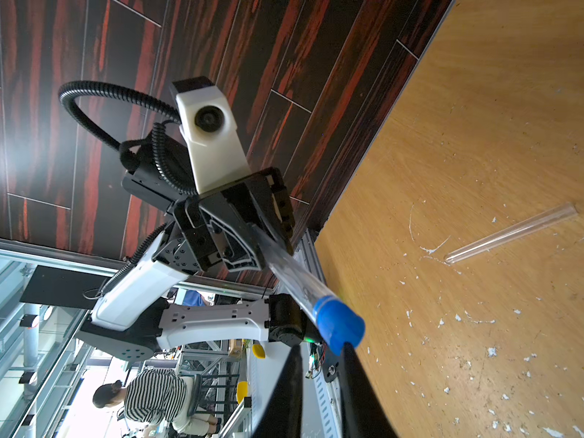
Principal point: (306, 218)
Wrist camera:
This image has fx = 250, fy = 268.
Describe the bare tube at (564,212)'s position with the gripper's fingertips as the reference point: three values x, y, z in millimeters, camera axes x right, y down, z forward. (267, -55, 168)
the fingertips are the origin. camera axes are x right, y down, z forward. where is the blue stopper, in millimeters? (11, -5, 17)
